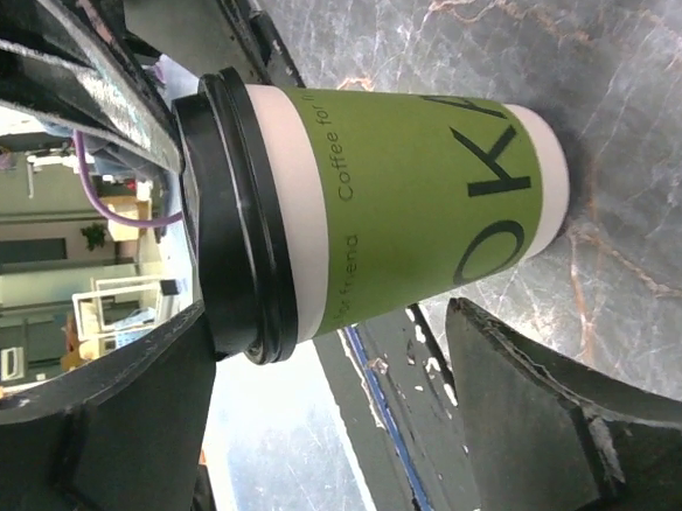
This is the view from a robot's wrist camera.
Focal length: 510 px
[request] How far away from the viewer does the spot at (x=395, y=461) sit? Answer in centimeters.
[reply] 28.6 cm.
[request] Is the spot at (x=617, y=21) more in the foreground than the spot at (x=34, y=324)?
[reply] yes
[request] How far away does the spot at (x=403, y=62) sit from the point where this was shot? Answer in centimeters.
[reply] Estimated at 25.6 cm.
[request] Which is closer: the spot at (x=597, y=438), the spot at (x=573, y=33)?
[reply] The nearer one is the spot at (x=597, y=438).
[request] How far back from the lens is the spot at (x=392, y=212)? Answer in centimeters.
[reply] Close to 13.4 cm.
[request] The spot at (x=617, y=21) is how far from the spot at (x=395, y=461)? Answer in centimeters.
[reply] Looks like 23.6 cm.
